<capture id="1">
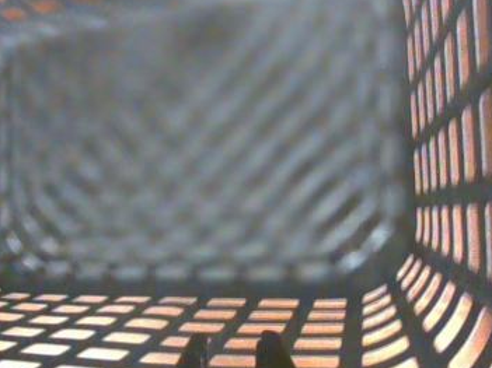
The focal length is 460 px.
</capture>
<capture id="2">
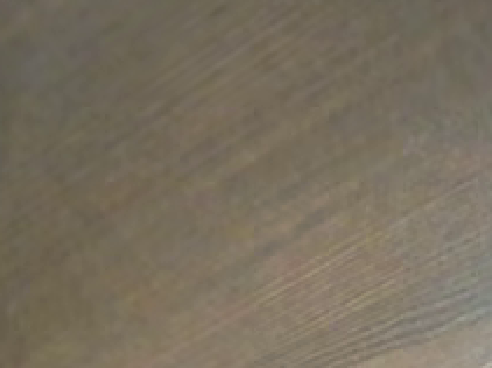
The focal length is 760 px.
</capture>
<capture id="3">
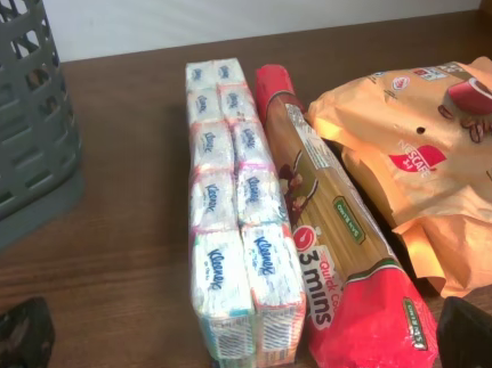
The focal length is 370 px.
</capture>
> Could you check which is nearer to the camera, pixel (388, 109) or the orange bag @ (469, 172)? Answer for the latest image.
Looking at pixel (388, 109) and the orange bag @ (469, 172), the camera sits closer to the orange bag @ (469, 172).
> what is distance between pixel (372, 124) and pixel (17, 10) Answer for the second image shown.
Pixel (372, 124) and pixel (17, 10) sit about 8.6 in from each other.
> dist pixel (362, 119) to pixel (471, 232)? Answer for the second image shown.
Pixel (362, 119) and pixel (471, 232) are 3.2 in apart.
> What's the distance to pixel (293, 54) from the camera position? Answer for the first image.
Pixel (293, 54) lies at roughly 13.1 in from the camera.
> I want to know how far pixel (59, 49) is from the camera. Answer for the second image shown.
The range from the camera to pixel (59, 49) is 17.4 in.
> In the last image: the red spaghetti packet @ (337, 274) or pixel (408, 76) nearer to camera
From the camera's viewpoint, the closer of the red spaghetti packet @ (337, 274) and pixel (408, 76) is the red spaghetti packet @ (337, 274).
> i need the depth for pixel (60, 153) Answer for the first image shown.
Looking through the camera, pixel (60, 153) is about 15.2 in away.
